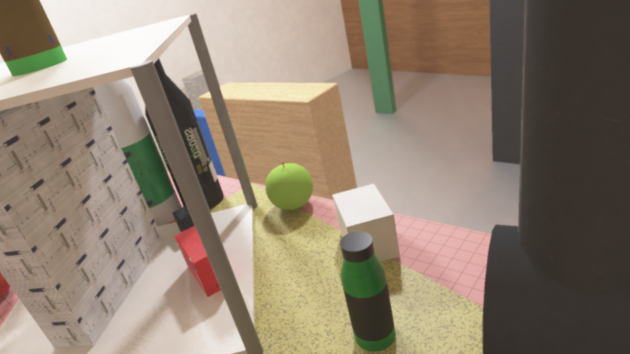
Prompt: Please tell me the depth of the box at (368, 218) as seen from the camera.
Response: 535 millimeters

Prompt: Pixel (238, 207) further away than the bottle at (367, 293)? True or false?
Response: True

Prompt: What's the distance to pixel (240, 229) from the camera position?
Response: 683 millimeters

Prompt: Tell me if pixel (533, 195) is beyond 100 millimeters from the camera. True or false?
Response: True

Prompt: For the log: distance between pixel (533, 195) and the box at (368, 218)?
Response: 280 millimeters

